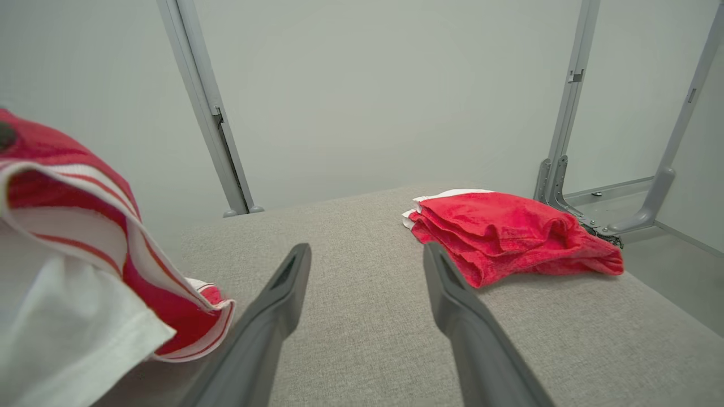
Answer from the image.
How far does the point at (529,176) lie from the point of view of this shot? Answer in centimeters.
95.8 centimeters
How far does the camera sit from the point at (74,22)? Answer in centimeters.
52.6 centimeters
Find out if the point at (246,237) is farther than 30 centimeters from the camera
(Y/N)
Y
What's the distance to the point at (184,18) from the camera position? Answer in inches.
22.5 inches
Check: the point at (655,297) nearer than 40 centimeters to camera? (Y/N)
Y
